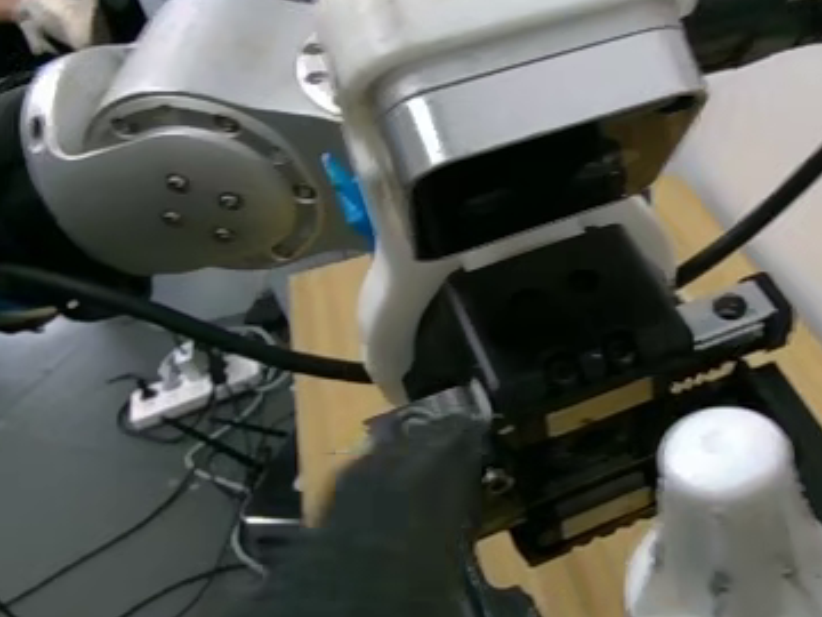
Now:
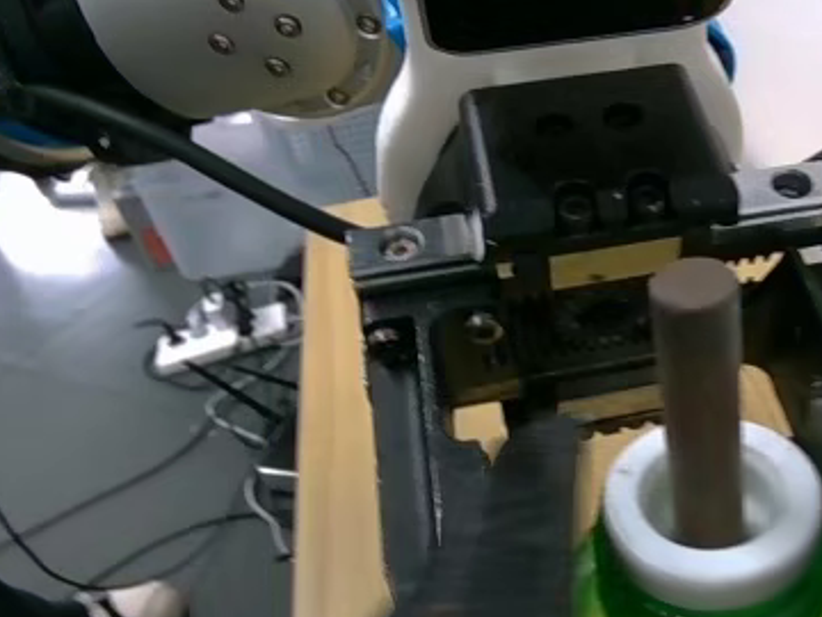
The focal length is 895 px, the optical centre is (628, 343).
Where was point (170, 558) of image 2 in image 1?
[160, 615]
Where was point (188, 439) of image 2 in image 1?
[169, 494]
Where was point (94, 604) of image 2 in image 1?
out of view
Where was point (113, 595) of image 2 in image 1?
out of view
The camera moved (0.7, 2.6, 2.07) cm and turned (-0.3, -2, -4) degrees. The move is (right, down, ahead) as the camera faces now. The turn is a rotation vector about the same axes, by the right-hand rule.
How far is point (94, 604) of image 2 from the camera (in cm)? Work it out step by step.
Match in image 1: out of view, so can't triangulate
Depth ≈ 108.2 cm
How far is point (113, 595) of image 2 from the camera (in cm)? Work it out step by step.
Match in image 1: out of view, so can't triangulate
Depth ≈ 109.6 cm
